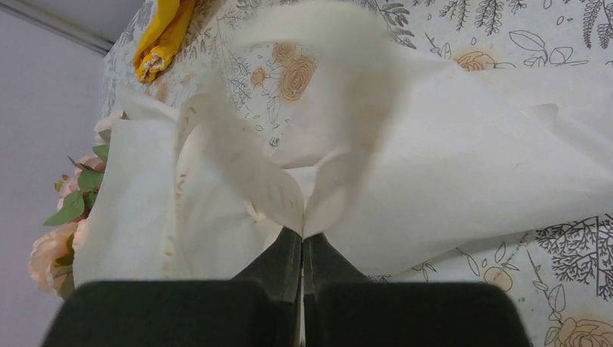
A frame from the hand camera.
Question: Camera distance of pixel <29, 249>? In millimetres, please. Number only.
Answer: 483

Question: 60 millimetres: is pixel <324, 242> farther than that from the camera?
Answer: yes

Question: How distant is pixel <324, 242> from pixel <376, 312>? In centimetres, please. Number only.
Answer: 8

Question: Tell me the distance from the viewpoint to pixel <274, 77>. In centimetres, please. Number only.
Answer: 30

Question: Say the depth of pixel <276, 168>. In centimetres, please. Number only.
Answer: 19

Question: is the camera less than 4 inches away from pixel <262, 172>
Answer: no

